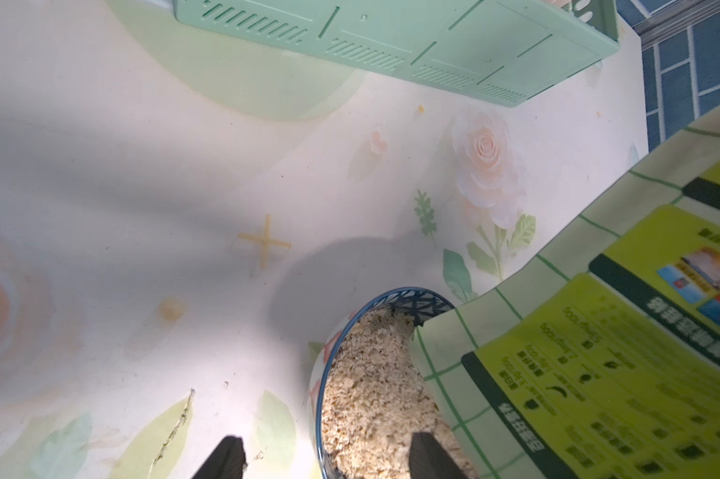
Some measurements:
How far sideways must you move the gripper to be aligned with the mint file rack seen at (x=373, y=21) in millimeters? Something like 28 mm to the right.
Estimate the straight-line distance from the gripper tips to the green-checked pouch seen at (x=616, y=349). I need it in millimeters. Around 128 mm to the green-checked pouch seen at (x=616, y=349).
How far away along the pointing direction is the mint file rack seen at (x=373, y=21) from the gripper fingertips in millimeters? About 168 mm along the axis.
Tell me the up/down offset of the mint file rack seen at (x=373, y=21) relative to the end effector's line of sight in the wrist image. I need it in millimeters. 124 mm up in the wrist view.
